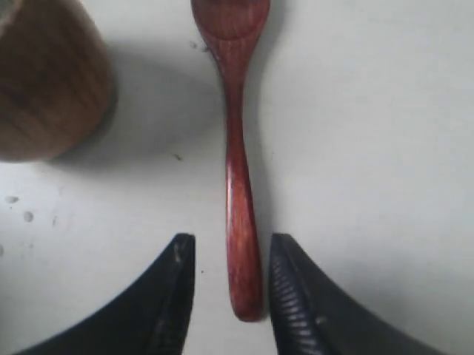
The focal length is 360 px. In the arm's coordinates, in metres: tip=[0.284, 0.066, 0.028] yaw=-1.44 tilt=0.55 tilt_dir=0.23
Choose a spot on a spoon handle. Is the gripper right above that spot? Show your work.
Spoon handle: at (244, 265)
Where the gripper would land: (237, 253)
Offset right in the picture ≈ 0.003 m
Offset up in the picture ≈ -0.005 m
Picture right, in the arm's axes = (cos(yaw), sin(yaw)) = (cos(-1.44), sin(-1.44)) = (0.130, -0.991)
Picture up, in the arm's axes = (-sin(yaw), cos(yaw)) = (0.991, 0.130)
Move = offset right × picture right + offset up × picture up = 0.003 × (0.130, -0.991) + (-0.005) × (0.991, 0.130) = (-0.005, -0.004) m
Goal = tip + move = (0.284, 0.066) + (-0.005, -0.004) = (0.279, 0.062) m
Distance to move = √((-0.005)² + (-0.004)²) = 0.006 m
Lined up (within 0.02 m)? 0.006 < 0.02, so yes
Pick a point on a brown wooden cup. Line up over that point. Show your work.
Brown wooden cup: at (56, 83)
Where the gripper would land: (237, 253)
Offset right in the picture ≈ -0.062 m
Offset up in the picture ≈ 0.059 m
Picture right, in the arm's axes = (cos(yaw), sin(yaw)) = (cos(-1.44), sin(-1.44)) = (0.130, -0.991)
Picture up, in the arm's axes = (-sin(yaw), cos(yaw)) = (0.991, 0.130)
Move = offset right × picture right + offset up × picture up = -0.062 × (0.130, -0.991) + 0.059 × (0.991, 0.130) = (0.050, 0.069) m
Goal = tip + move = (0.284, 0.066) + (0.050, 0.069) = (0.334, 0.135) m
Distance to move = √(0.050² + 0.069²) = 0.085 m
Lined up before the move (within 0.02 m)? 0.085 ≥ 0.02, so no
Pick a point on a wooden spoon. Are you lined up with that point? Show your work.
Wooden spoon: at (231, 25)
Where the gripper would land: (237, 253)
Offset right in the picture ≈ -0.005 m
Offset up in the picture ≈ 0.111 m
Picture right, in the arm's axes = (cos(yaw), sin(yaw)) = (cos(-1.44), sin(-1.44)) = (0.130, -0.991)
Picture up, in the arm's axes = (-sin(yaw), cos(yaw)) = (0.991, 0.130)
Move = offset right × picture right + offset up × picture up = -0.005 × (0.130, -0.991) + 0.111 × (0.991, 0.130) = (0.109, 0.019) m
Goal = tip + move = (0.284, 0.066) + (0.109, 0.019) = (0.393, 0.085) m
Distance to move = √(0.109² + 0.019²) = 0.111 m
Lined up (within 0.02 m)? 0.111 ≥ 0.02, so no
